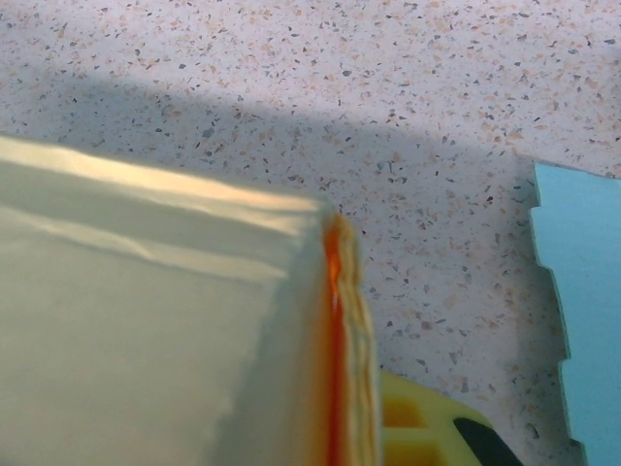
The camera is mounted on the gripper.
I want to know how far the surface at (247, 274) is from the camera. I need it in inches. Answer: 5.0
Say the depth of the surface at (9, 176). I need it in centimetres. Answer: 15.7
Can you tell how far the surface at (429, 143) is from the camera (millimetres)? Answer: 144
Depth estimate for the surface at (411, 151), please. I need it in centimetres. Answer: 14.3
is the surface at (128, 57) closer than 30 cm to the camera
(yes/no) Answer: Yes
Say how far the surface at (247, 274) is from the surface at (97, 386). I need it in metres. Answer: 0.054
